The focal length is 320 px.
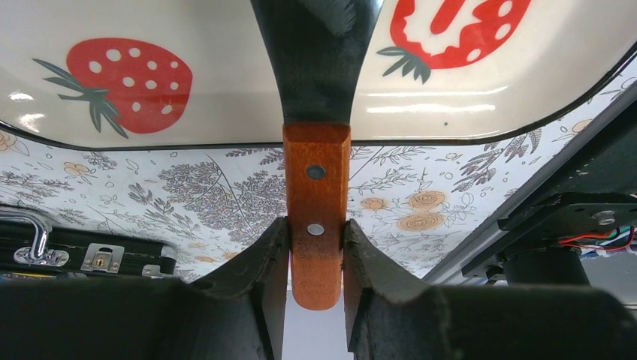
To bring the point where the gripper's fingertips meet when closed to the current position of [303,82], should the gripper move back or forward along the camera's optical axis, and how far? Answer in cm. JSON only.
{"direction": "back", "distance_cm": 4.6}

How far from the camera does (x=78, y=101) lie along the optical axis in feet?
0.493

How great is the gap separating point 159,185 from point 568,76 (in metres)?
0.240

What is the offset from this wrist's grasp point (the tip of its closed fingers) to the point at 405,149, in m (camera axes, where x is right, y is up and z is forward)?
(0.052, 0.038, 0.039)

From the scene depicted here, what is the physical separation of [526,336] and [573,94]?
156mm

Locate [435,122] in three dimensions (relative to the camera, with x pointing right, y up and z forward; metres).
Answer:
(0.058, 0.031, 0.163)

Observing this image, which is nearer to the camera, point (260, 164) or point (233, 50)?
point (233, 50)

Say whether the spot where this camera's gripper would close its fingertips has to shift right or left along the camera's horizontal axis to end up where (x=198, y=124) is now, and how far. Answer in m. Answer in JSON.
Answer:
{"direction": "left", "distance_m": 0.058}

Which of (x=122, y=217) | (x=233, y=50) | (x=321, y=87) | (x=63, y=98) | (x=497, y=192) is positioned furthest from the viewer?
(x=122, y=217)

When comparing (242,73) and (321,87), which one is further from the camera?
(242,73)

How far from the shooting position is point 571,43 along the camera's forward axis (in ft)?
0.402

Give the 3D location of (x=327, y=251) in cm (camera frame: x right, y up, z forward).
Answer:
(0.3, -3.0, 14.0)

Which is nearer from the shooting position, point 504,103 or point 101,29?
point 101,29

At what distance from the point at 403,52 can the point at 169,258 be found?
28.4cm

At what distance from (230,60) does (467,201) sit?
197 millimetres

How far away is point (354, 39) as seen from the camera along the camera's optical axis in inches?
3.61

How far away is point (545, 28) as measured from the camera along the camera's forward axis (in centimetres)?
11.8

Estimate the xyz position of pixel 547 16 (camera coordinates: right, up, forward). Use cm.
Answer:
(8.2, 6.0, 11.4)

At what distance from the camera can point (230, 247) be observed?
1.091 ft

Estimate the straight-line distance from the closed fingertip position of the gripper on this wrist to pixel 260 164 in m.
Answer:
0.070

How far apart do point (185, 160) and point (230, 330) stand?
0.164 meters

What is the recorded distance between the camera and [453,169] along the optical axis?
0.207 meters

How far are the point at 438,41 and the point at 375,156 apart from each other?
8.2 centimetres

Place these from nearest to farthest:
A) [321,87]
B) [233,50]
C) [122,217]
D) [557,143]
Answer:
[321,87], [233,50], [557,143], [122,217]

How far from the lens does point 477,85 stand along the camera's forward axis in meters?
0.142

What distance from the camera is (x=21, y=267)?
0.859 ft

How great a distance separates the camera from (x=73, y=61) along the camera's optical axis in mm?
132
